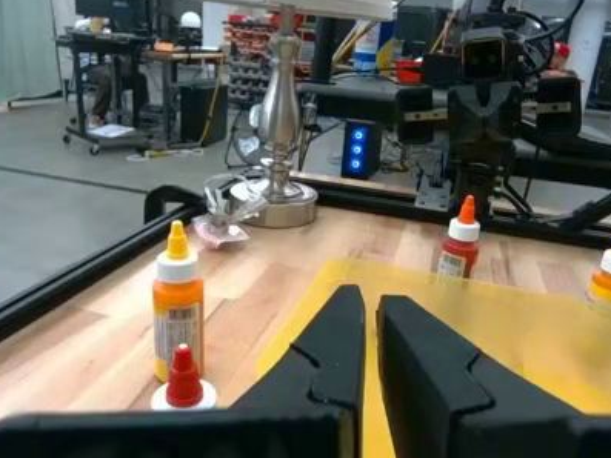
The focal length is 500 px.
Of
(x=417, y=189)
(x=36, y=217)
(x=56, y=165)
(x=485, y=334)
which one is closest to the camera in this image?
(x=485, y=334)

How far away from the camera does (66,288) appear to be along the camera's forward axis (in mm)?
486

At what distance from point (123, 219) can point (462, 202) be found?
2.674 meters

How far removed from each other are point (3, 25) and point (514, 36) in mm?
5746

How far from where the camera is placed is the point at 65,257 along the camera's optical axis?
258.4cm

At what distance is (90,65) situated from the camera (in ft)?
15.019

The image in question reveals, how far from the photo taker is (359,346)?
77mm

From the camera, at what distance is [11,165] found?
12.866 feet

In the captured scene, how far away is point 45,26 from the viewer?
16.951 feet

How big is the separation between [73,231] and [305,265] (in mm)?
2625

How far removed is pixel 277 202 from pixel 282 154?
0.230 feet

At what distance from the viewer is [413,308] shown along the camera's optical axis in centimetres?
9.2

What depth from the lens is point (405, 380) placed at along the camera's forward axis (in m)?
0.079

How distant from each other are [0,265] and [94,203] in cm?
89.1

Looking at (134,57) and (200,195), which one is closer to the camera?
(200,195)

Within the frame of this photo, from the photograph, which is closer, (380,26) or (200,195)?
(200,195)

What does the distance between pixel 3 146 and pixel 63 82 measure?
49.61 inches

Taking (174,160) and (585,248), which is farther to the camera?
(174,160)

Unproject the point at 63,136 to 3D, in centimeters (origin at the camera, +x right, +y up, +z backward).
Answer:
(-227.8, 88.1, -479.8)

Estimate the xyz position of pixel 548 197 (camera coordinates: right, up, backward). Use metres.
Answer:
(0.454, 0.059, -0.904)

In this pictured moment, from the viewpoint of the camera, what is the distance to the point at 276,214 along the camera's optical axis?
2.358 ft

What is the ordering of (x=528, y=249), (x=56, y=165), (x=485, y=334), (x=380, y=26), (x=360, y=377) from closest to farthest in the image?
(x=360, y=377), (x=485, y=334), (x=528, y=249), (x=380, y=26), (x=56, y=165)

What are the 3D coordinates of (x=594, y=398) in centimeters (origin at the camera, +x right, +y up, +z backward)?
(21.1, -12.4, -35.2)
